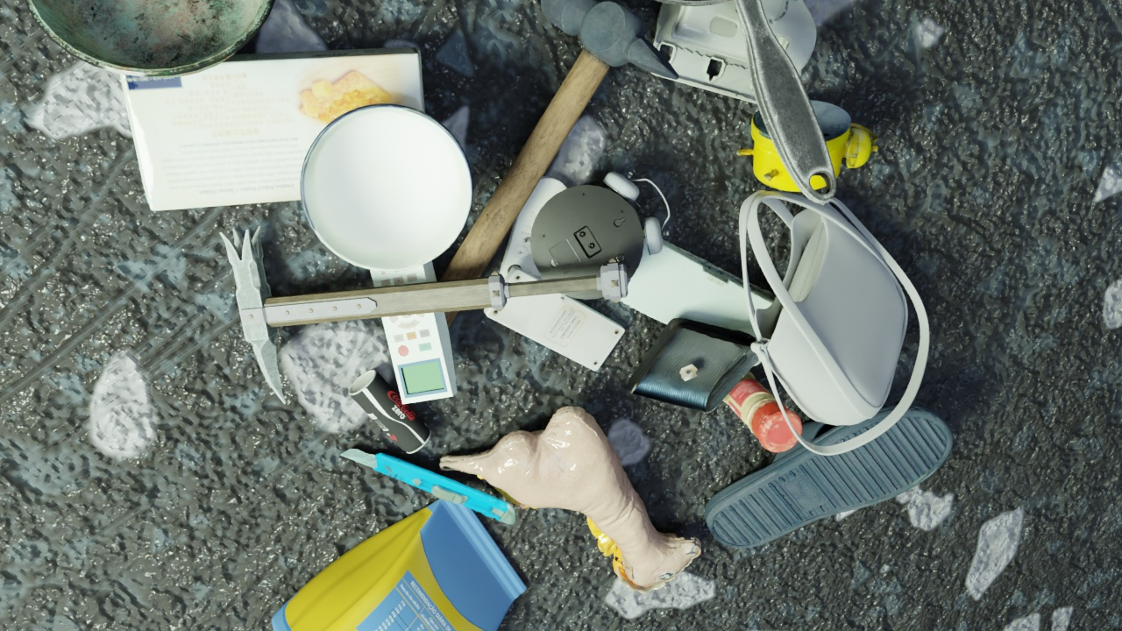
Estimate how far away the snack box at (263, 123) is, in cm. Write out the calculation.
Endpoints: (130, 127), (424, 106)
Actual span ≈ 22.4 cm
Span in the image = √((424 − 130)² + (127 − 106)²) = 295 px
Focal length ≈ 800 px
Depth = focal length × actual span / span in the image = 800 × 22.4 / 295 = 60.7 cm
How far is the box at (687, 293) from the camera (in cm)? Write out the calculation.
Endpoints: (634, 273), (752, 333)
Actual span ≈ 12.4 cm
Span in the image = √((752 − 634)² + (333 − 273)²) = 132 px
Depth = focal length × actual span / span in the image = 800 × 12.4 / 132 = 75.2 cm
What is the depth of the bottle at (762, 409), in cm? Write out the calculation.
Endpoints: (734, 386), (794, 445)
Actual span ≈ 8.1 cm
Span in the image = √((794 − 734)² + (445 − 386)²) = 84 px
Depth = focal length × actual span / span in the image = 800 × 8.1 / 84 = 77.1 cm
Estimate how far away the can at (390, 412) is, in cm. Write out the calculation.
Endpoints: (358, 377), (422, 448)
Actual span ≈ 8.6 cm
Span in the image = √((422 − 358)² + (448 − 377)²) = 96 px
Depth = focal length × actual span / span in the image = 800 × 8.6 / 96 = 71.7 cm
